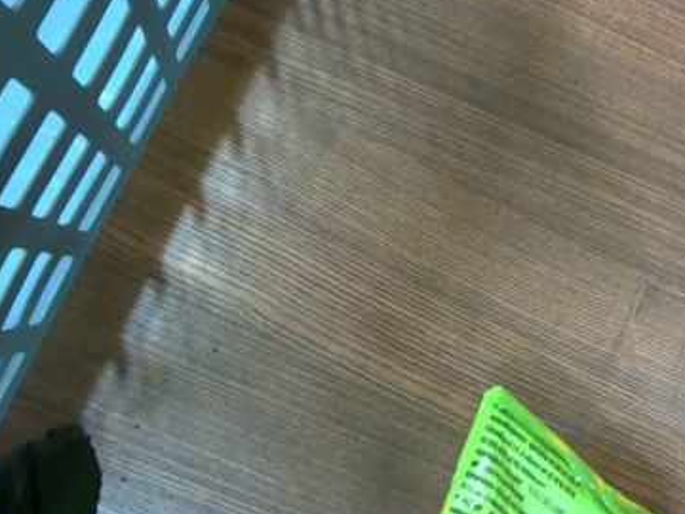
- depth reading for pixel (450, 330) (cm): 28.1
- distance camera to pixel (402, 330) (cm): 28.1
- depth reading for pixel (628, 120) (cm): 29.2
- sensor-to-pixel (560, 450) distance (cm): 25.3
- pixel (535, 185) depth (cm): 28.8
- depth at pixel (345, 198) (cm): 28.7
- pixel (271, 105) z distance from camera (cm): 29.2
